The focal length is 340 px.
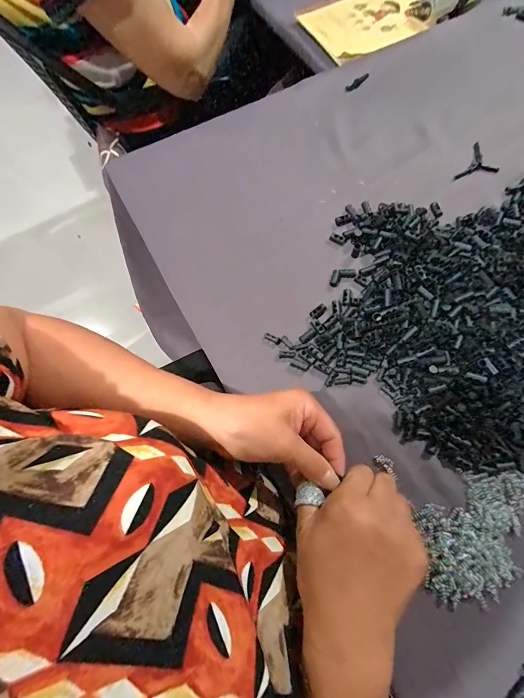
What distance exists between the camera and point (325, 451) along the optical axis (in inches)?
11.15

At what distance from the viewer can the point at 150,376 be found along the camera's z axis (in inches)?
11.57

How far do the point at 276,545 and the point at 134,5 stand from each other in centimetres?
62.9

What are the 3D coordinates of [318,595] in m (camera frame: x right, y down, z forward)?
(0.039, 0.169, 0.223)

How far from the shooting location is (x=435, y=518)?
30.3cm

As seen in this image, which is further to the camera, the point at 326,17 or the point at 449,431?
the point at 326,17

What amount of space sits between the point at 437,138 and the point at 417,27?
259mm

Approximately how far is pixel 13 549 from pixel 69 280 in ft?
4.28

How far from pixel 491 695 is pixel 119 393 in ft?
1.30

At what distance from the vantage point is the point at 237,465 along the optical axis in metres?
0.30

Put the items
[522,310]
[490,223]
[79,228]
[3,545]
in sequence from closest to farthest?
[3,545] → [522,310] → [490,223] → [79,228]

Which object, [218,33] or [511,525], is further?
[218,33]

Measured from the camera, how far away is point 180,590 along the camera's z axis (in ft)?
0.58

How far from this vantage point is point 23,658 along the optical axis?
130 mm

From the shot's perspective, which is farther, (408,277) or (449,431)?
(408,277)

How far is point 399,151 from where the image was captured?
17.94 inches

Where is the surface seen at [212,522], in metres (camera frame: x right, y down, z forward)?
(-0.031, 0.112, 0.210)

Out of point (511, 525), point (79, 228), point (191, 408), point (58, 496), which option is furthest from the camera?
point (79, 228)

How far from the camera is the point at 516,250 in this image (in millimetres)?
382

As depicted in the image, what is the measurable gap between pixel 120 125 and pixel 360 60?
435 millimetres

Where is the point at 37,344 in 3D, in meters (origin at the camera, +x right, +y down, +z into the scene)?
(-0.184, -0.002, 0.280)

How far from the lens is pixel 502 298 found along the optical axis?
35.7cm

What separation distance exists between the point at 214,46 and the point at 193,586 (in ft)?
2.33
